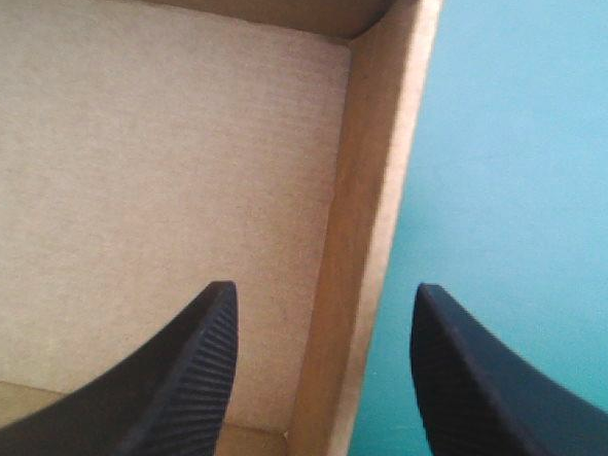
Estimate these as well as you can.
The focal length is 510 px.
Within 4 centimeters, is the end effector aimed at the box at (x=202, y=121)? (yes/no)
No

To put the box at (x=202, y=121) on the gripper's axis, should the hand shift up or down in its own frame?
up

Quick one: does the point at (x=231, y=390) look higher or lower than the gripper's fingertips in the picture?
Lower

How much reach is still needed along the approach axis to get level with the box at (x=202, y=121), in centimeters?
6.3

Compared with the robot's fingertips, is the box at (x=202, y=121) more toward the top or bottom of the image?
Top

